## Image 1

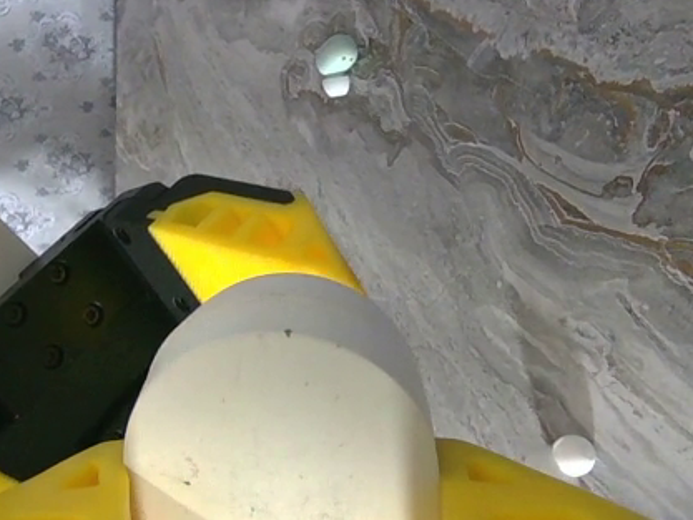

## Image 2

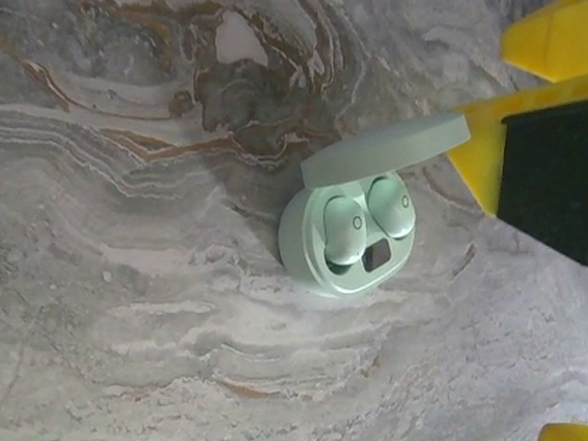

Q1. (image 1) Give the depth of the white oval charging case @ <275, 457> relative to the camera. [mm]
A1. 76

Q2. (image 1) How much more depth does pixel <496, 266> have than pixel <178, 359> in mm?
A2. 165

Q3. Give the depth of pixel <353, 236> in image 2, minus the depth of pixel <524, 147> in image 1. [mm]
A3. -44

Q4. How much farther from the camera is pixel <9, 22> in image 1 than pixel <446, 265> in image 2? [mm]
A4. 302

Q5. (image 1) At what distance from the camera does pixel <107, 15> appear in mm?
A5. 607

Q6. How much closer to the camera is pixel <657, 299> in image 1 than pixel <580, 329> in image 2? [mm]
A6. 155

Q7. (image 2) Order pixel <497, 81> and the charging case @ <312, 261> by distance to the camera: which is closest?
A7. charging case @ <312, 261>

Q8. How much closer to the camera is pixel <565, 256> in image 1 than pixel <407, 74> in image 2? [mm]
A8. 34

